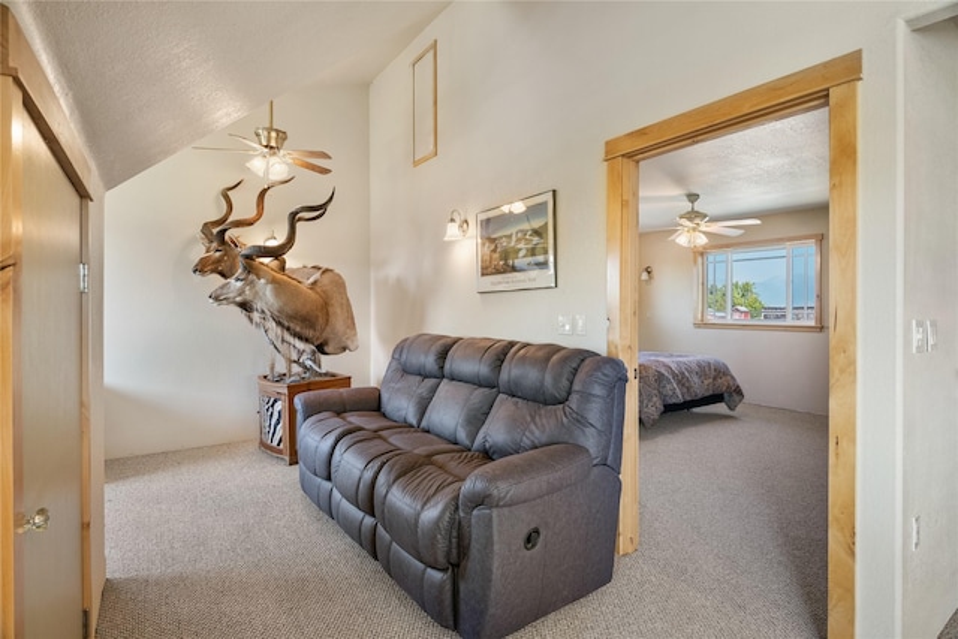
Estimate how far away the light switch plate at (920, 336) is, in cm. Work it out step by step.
Endpoints: (919, 319), (919, 353)
Physical span ~ 12.2 cm
Span in pixels = 353 - 319 = 34 px
Focal length ~ 490 px
Distance from the camera = focal length * physical span / span in pixels = 490 * 12.2 / 34 = 175.8 cm
